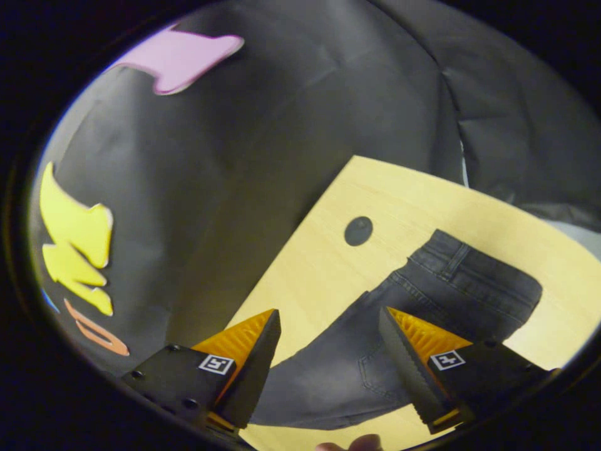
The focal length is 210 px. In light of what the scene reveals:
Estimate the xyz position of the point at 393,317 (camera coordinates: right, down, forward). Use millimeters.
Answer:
(62, 72, 113)

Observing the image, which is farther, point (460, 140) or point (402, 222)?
point (460, 140)

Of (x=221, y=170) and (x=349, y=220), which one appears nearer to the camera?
(x=221, y=170)

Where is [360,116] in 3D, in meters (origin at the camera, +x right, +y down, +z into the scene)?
(0.115, -0.260, 0.345)

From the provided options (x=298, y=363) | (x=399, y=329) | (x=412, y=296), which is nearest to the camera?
(x=399, y=329)

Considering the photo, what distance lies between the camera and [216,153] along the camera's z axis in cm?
27.4

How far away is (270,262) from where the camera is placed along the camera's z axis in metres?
0.452

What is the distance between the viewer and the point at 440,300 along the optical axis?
6.42 inches

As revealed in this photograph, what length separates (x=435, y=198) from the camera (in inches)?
9.26

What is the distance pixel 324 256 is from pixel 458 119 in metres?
0.626

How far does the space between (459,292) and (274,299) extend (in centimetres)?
34.5

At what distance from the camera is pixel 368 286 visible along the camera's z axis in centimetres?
25.4

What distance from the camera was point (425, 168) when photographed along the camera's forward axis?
0.419 meters

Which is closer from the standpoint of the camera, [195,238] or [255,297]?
[195,238]

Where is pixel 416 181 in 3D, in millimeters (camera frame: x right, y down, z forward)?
(182, -82, 273)

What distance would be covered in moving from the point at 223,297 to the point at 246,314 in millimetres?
79

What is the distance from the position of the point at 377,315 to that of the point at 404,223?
0.149m

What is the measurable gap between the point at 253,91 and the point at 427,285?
0.398 metres

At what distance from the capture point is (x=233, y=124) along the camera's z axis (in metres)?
0.264

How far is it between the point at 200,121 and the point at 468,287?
42.2cm

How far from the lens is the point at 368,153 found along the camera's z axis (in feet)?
1.334

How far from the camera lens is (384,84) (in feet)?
0.962

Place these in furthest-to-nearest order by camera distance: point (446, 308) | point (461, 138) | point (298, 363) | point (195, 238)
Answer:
point (461, 138) → point (195, 238) → point (298, 363) → point (446, 308)
